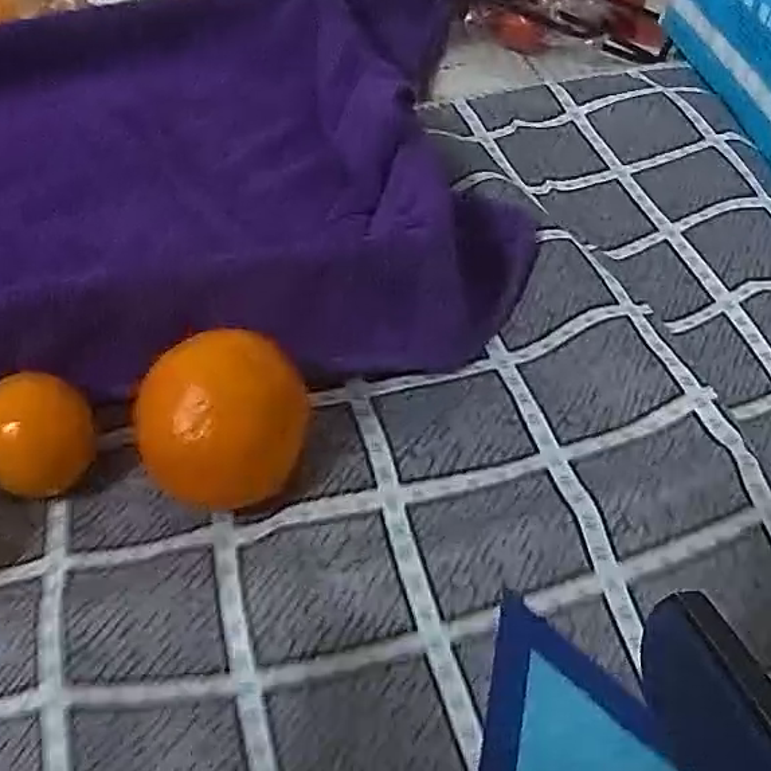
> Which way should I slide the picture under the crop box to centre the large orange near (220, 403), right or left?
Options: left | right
right
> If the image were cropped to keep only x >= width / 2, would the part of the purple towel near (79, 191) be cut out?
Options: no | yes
yes
